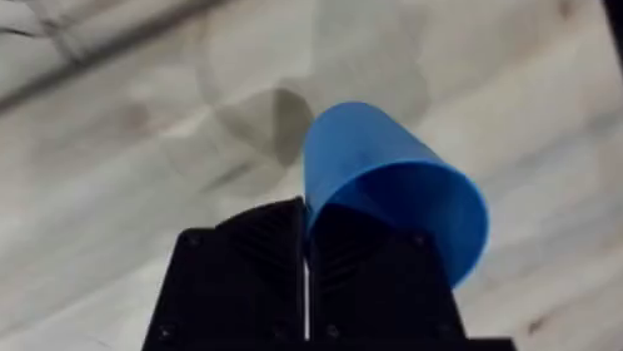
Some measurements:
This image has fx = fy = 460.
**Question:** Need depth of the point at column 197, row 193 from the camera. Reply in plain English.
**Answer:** That's 0.379 meters.

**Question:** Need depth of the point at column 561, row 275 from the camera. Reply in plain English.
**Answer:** That's 0.442 meters.

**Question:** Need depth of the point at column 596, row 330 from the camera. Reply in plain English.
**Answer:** That's 0.462 meters.

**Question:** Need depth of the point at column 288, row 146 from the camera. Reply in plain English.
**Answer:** That's 0.379 meters.

